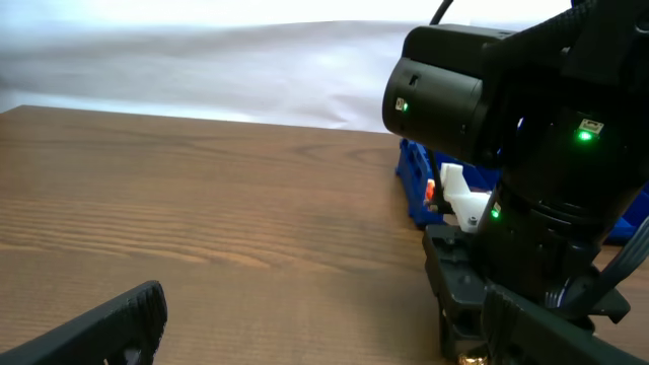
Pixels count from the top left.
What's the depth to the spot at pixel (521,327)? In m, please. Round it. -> 0.07m.
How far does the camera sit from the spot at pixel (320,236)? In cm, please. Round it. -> 37cm.
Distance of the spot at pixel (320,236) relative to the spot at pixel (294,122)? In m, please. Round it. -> 0.31m.
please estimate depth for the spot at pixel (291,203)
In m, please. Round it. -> 0.41m.
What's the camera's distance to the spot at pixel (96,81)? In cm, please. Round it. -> 60cm.
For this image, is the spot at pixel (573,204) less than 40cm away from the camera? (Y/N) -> Y.
